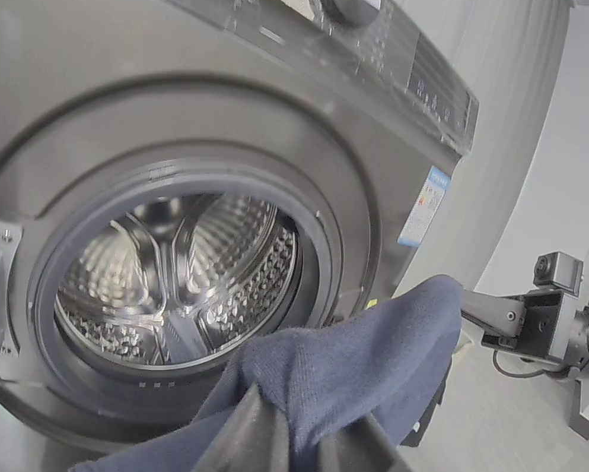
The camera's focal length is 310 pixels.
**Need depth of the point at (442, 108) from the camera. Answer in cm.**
33

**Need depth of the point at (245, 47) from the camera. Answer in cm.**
20

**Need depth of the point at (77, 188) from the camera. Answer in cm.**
19

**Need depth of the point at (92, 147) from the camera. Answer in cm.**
19

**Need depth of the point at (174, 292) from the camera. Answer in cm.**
61

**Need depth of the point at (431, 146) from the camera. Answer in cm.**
36

